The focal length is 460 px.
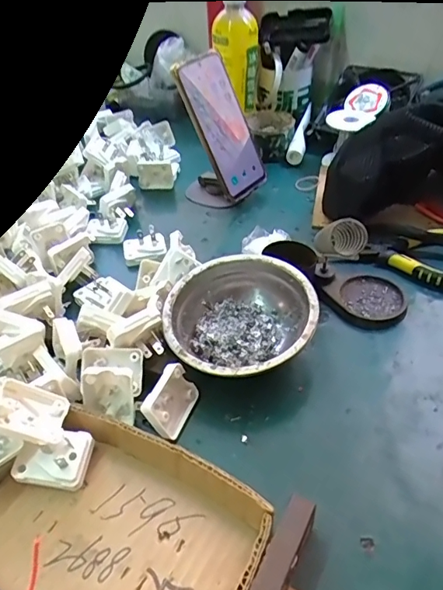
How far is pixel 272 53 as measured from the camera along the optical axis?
65.9 cm

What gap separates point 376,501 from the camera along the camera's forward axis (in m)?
0.315

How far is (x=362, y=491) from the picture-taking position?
0.320m

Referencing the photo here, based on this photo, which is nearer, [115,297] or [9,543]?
[9,543]

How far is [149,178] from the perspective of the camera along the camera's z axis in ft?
2.036

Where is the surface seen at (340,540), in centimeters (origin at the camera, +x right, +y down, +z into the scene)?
(7.5, 15.6, 29.3)

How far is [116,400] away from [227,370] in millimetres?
90

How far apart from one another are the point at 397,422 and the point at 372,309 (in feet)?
0.385

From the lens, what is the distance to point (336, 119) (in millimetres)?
601

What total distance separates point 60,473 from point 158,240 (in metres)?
0.278

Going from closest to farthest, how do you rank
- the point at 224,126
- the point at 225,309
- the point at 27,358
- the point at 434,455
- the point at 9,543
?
the point at 9,543
the point at 434,455
the point at 27,358
the point at 225,309
the point at 224,126

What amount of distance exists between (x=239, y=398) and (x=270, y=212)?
0.275 m

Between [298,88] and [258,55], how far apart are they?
7.5 centimetres

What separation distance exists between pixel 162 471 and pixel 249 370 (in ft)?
0.308

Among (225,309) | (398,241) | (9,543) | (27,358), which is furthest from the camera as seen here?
(398,241)

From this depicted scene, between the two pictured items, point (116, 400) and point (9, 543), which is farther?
point (116, 400)

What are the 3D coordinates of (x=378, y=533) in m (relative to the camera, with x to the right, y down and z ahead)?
(0.102, 0.154, 0.298)

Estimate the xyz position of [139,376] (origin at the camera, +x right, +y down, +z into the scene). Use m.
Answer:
(-0.066, 0.066, 0.373)

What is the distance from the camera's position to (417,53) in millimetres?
609

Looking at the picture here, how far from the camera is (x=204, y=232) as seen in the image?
0.545 meters

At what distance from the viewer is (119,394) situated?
1.174ft

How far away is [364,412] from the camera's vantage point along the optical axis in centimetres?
36.4

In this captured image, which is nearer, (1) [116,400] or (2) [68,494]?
(2) [68,494]
